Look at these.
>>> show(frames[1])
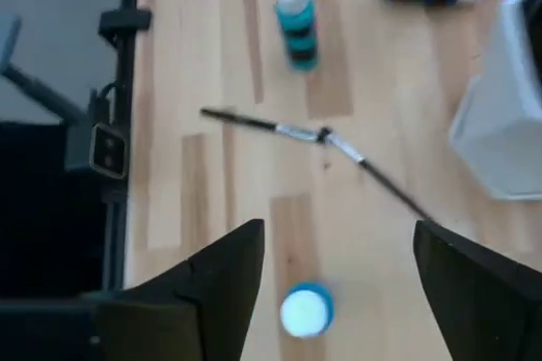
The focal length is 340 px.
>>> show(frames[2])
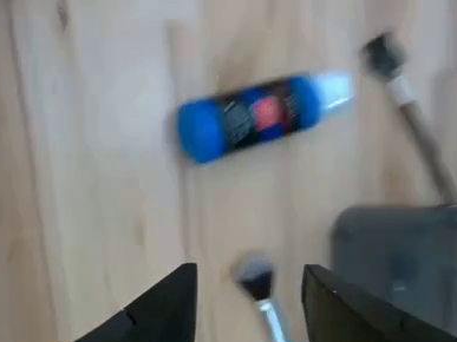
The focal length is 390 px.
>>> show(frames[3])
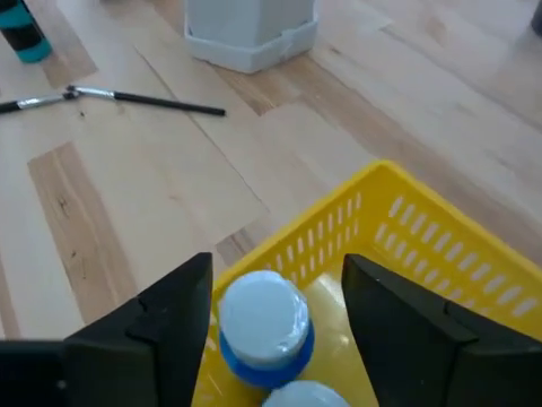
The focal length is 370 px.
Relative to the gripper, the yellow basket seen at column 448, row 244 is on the right.
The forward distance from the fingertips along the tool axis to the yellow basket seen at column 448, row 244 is 6.4 cm.
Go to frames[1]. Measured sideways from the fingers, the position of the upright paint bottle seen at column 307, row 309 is 1.1 cm left.
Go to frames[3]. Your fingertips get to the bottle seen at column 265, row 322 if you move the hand 0.4 cm left, 1.6 cm down and 0.5 cm back.
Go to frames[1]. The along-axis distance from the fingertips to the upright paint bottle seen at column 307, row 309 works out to 6.2 cm.
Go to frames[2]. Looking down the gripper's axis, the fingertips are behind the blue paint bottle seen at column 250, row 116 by 10.9 cm.
